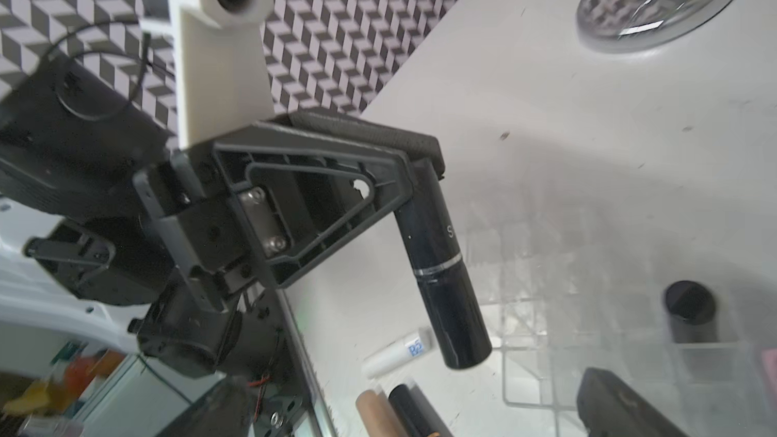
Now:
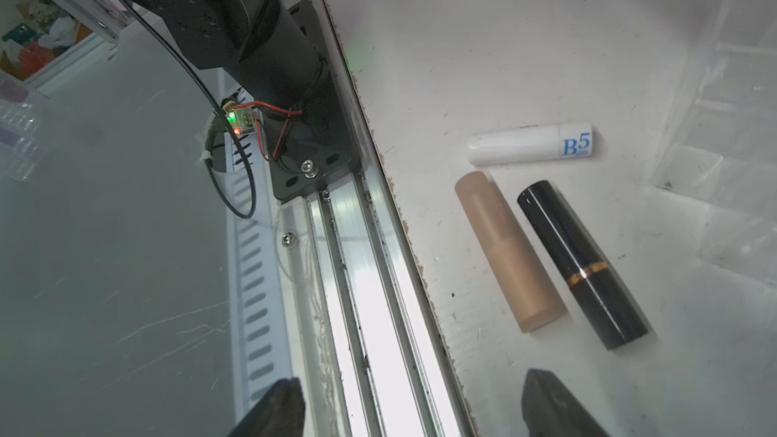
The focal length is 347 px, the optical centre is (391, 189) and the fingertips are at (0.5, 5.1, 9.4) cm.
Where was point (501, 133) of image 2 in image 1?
[378, 353]
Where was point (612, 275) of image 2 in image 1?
out of view
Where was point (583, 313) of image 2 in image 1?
out of view
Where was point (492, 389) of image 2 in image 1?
out of view
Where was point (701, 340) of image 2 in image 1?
out of view
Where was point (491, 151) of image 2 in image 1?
[374, 368]
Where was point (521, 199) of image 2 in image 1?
[390, 400]
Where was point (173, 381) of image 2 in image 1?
out of view
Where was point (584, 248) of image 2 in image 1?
[423, 425]
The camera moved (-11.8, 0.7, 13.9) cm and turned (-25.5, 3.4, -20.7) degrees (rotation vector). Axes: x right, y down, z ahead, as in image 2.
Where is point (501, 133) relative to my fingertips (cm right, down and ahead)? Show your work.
Same point in image 1: (378, 353)
Lens distortion: small
Without the rotation = (378, 353) rotated by (25.5, -3.4, 20.7) degrees = (334, 174)
Disparity in x = 334 − 501 = -167 px
Pixels from centre = 334 − 391 = -57 px
Depth = (focal length × move right − pixels from centre × move ahead) / disparity = (347 × (-11.8) − (-57) × 13.9) / (-167) = (-4094.6 − (-792.3)) / (-167) = -3302.3 / (-167) = 19.8 cm
Right of the camera ≈ 6.3 cm
Down from the camera ≈ -3.0 cm
Offset = (right, down, depth) − fingertips = (6.3, -3.0, 19.8) − (0.5, 5.1, 9.4) = (5.8, -8.1, 10.4) cm
Is that point where the fingertips would close? no
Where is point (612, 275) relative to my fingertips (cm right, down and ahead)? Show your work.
Same point in image 1: out of view, so can't triangulate
Depth by eye ≈ 16.2 cm
Right of the camera ≈ 10.2 cm
Down from the camera ≈ 3.7 cm
Offset = (right, down, depth) − fingertips = (10.2, 3.7, 16.2) − (0.5, 5.1, 9.4) = (9.7, -1.4, 6.8) cm
Is that point where the fingertips would close? no
